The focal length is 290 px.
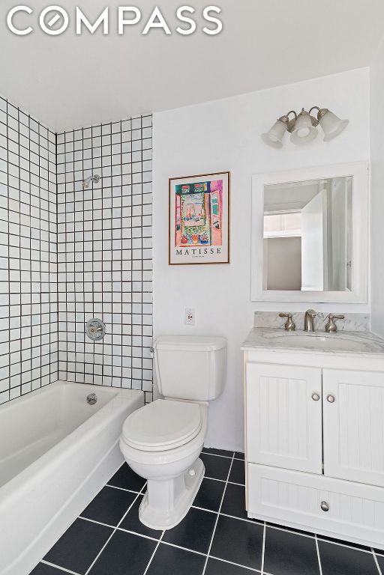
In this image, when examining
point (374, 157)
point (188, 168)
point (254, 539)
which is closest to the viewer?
point (254, 539)

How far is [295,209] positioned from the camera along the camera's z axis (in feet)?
5.71

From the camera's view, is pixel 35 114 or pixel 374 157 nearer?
pixel 374 157

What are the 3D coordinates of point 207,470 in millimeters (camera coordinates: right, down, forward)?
(91, 1090, 1697)

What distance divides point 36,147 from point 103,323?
1366 millimetres

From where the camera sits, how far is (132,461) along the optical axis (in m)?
1.24

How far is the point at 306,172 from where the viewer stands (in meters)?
1.70

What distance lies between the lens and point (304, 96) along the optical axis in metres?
1.72

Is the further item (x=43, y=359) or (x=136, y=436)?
(x=43, y=359)

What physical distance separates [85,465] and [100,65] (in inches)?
83.1

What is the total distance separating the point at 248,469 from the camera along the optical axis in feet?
4.36

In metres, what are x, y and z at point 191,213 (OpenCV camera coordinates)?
(0.00, -0.50, 1.92)

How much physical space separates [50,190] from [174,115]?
43.0 inches

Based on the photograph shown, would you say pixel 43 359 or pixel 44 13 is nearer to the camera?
pixel 44 13

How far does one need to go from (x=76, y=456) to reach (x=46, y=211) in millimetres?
1702

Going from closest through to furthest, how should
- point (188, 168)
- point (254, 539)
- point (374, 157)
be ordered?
point (254, 539) < point (374, 157) < point (188, 168)

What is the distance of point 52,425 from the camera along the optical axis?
2.01 meters

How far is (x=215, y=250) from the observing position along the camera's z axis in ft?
6.12

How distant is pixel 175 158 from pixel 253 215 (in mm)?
687

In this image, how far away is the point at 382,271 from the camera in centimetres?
145

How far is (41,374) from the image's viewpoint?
2123mm

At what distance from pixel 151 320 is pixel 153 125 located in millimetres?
1375

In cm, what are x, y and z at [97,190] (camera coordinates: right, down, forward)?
(-71, -73, 215)
